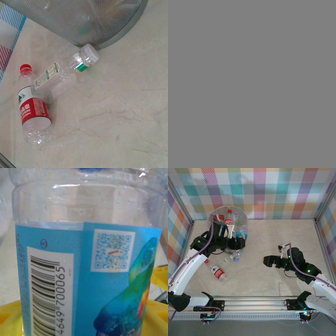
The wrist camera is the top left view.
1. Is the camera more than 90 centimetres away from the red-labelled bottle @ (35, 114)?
No.
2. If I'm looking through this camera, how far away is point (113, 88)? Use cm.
38.6 centimetres.
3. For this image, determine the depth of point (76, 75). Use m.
0.462 metres.
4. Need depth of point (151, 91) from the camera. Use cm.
33.7 centimetres.
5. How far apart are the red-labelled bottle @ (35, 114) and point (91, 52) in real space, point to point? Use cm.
17.5 centimetres.
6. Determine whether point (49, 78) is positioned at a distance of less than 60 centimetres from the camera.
Yes.
